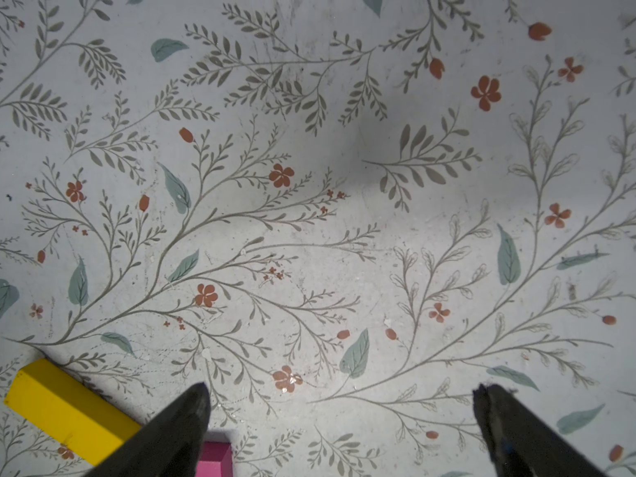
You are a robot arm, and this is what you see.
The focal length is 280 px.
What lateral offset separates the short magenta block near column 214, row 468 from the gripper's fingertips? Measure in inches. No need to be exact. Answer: Just about 4 in to the left.
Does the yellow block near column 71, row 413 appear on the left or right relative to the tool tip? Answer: My answer: left.
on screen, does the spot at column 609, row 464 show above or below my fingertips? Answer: The spot at column 609, row 464 appears below the fingertips in the photo.
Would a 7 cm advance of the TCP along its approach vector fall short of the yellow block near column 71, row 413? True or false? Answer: False.
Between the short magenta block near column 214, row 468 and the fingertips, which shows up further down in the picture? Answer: In the picture, the short magenta block near column 214, row 468 appears further down.
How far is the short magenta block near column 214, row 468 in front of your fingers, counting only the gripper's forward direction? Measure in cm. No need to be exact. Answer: Still 4 cm.
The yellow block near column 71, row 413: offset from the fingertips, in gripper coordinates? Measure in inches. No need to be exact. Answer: You'd move 7 in to the left, 4 in down and 2 in forward.
